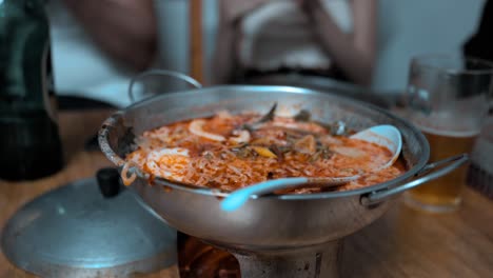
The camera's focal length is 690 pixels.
Comparing point (485, 223) and the spoon handle located at (274, 186), the more distant object is point (485, 223).
Of the pair point (248, 234) and point (16, 16), the one farther out is point (16, 16).
Along the camera's viewing axis, the pot handle located at (421, 178) is 22.7 inches out.
The direct distance between the spoon handle located at (274, 186) and the pot handle located at (421, 178) works out to 5.0 inches.
